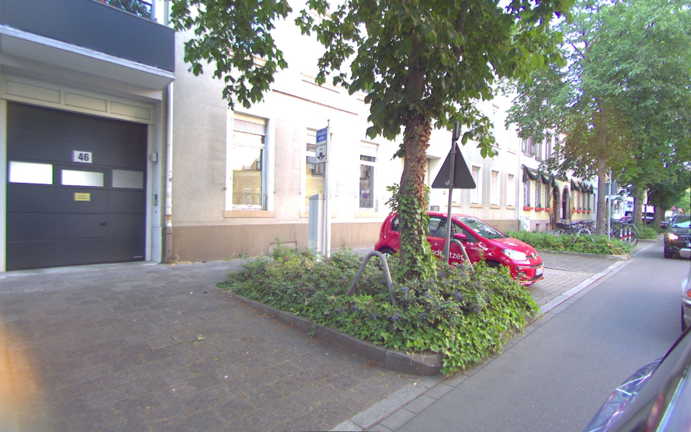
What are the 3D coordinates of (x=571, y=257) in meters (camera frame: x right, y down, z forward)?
(7.70, 1.47, 11.91)

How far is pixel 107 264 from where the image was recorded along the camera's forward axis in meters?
7.49

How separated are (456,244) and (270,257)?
3747mm

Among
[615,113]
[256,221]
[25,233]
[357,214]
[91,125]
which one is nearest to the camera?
[25,233]

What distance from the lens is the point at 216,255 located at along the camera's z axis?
8.74 m

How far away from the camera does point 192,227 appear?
833 centimetres

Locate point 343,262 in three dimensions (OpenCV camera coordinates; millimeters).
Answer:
(46, 899, 6511)

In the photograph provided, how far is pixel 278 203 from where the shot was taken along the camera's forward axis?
397 inches

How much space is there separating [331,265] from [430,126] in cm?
306

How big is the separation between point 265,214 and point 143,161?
3161mm

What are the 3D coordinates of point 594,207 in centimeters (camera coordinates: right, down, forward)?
(2729, -48, 3853)

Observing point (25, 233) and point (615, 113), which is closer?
point (25, 233)

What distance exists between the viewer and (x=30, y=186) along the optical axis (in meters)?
6.82

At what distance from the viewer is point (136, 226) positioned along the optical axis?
320 inches

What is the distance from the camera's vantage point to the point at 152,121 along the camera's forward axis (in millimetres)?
8188

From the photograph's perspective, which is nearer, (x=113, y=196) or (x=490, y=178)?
(x=113, y=196)

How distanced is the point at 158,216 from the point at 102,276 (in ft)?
6.08

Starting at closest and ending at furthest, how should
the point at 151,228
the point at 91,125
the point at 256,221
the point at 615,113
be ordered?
the point at 91,125
the point at 151,228
the point at 256,221
the point at 615,113

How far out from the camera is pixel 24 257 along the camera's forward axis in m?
6.79

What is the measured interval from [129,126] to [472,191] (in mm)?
15519

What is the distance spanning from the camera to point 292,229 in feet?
34.0

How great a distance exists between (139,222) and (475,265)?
7.19m

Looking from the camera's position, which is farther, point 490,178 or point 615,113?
point 490,178
